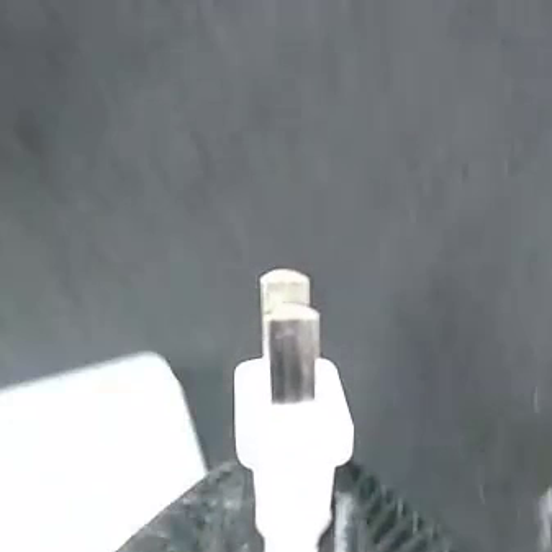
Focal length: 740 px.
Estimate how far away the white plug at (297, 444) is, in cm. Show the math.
Physical span ≈ 1.9 cm
Endpoints: (237, 454), (352, 435)
Apparent span = √((352 − 237)² + (454 − 435)²) = 117 px
Depth = focal length × physical span / apparent span = 740 × 1.9 / 117 = 12.0 cm
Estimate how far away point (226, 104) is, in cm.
14.0
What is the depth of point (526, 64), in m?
0.14
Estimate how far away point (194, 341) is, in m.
0.15
